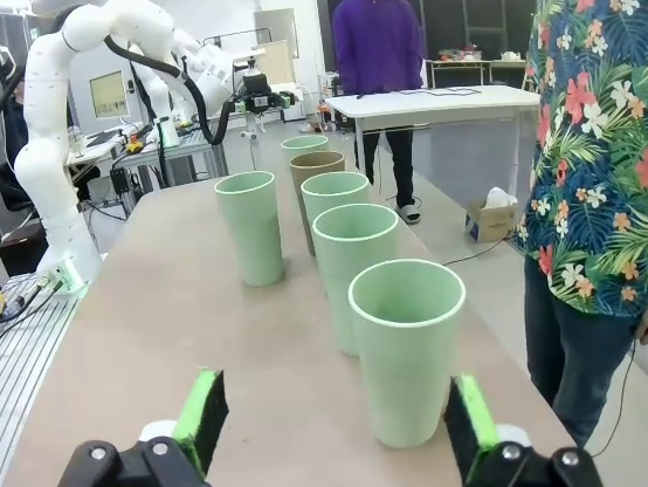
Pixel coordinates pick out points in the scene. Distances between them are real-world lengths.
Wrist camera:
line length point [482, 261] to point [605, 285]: 70.0 inches
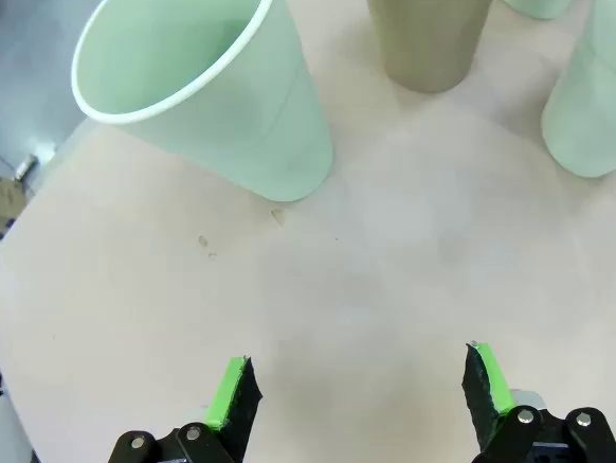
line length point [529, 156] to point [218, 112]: 8.3 inches
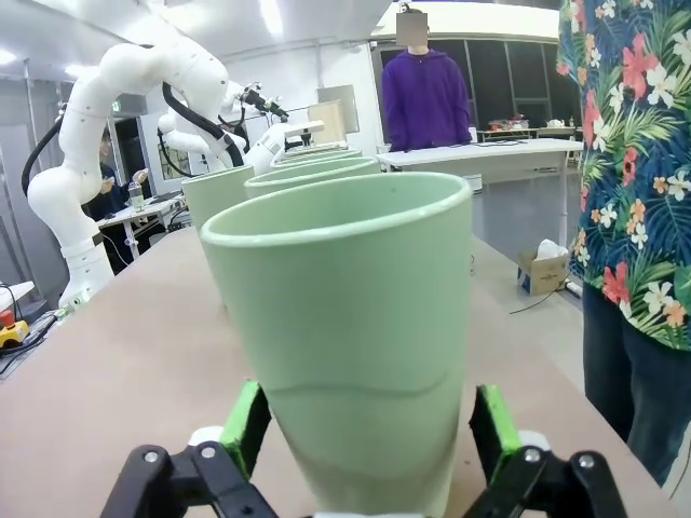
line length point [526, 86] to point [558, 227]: 187.9 inches
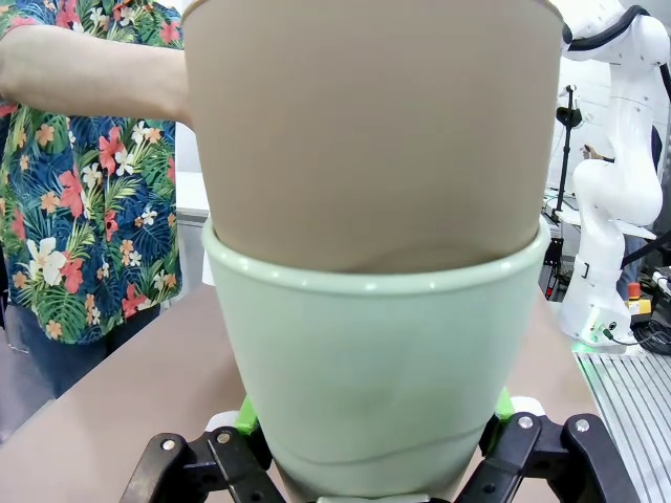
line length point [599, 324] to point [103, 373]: 36.6 inches
